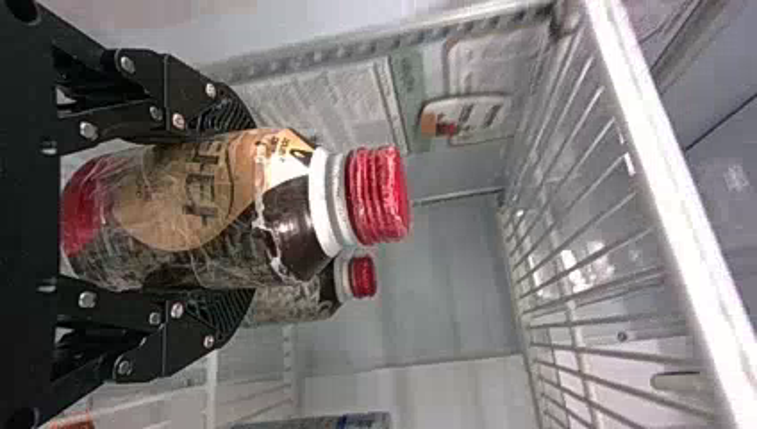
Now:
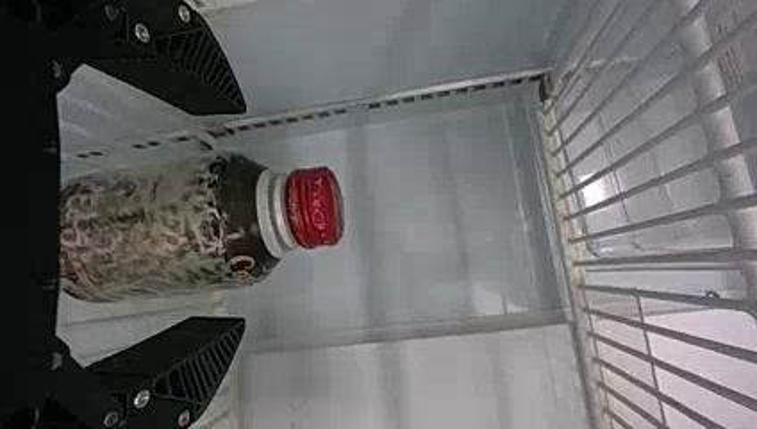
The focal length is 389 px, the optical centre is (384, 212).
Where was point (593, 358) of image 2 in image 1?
[537, 376]
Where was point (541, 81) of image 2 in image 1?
[498, 193]
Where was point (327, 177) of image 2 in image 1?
[369, 259]
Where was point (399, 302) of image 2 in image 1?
[407, 341]
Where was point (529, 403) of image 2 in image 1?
[495, 411]
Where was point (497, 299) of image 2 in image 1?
[473, 342]
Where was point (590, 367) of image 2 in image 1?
[535, 382]
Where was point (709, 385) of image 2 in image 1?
[566, 370]
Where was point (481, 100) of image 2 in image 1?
[462, 204]
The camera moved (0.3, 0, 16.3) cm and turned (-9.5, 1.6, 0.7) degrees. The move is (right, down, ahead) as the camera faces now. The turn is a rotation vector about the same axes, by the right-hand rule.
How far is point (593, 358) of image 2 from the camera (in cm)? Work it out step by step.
In image 1: (537, 376)
Lens distortion: small
Without the rotation = (537, 376) rotated by (9.5, -1.6, -0.7) degrees = (518, 301)
Parallax in x = 518 − 593 = -75 px
Pixels from centre = 518 − 384 = 134 px
Depth = (focal length × move right − pixels from centre × move ahead) / parallax = (389 × 0.3 − 134 × 16.3) / (-75) = (116.7 − 2184.2) / (-75) = -2067.5 / (-75) = 27.6 cm
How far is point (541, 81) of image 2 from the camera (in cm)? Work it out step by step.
In image 1: (498, 193)
Lens distortion: small
Without the rotation = (498, 193) rotated by (9.5, -1.6, -0.7) degrees = (488, 126)
Parallax in x = 488 − 541 = -53 px
Pixels from centre = 488 − 384 = 104 px
Depth = (focal length × move right − pixels from centre × move ahead) / parallax = (389 × 0.3 − 104 × 16.3) / (-53) = (116.7 − 1695.2) / (-53) = -1578.5 / (-53) = 29.8 cm
